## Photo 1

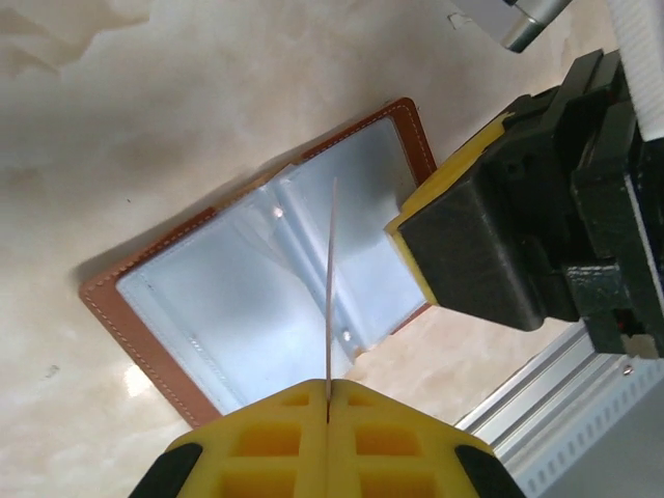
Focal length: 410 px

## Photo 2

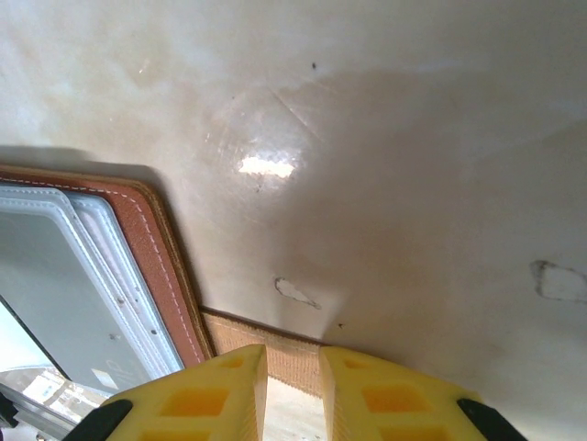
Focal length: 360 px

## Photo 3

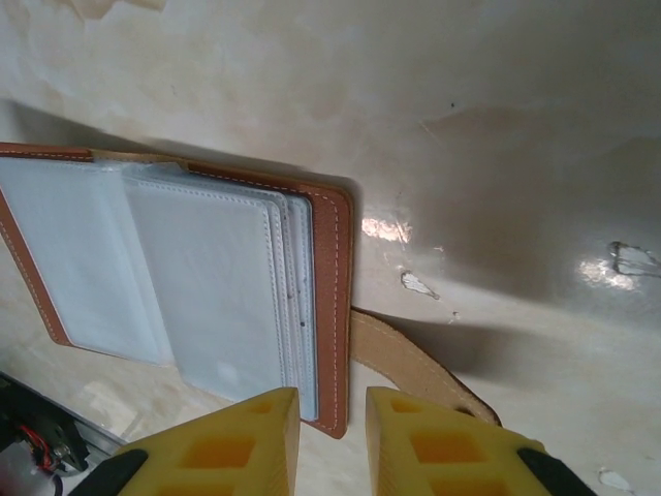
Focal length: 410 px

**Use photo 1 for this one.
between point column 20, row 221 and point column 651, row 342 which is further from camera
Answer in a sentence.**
The farther one is point column 20, row 221.

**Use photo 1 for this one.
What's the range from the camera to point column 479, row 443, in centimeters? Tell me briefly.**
Roughly 6.4 cm from the viewpoint.

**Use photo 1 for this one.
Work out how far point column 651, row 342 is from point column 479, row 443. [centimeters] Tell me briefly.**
Approximately 7.0 cm.

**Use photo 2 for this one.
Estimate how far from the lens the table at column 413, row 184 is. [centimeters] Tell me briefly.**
About 5.8 cm from the camera.

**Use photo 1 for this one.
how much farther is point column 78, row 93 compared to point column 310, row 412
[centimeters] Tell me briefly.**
6.3 cm, approximately.

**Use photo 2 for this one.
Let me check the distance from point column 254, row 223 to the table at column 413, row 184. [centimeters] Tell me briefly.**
Looks like 3.4 cm.

